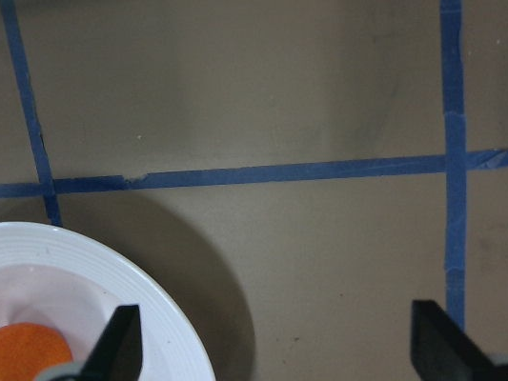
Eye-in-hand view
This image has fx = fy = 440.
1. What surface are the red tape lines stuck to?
The tape lines are blue, not red, and they are stuck to a brownish flat surface.
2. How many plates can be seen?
Just one plate
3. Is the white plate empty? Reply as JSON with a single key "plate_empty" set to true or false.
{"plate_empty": false}
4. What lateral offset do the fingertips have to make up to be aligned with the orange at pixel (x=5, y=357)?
left 15.6 centimetres
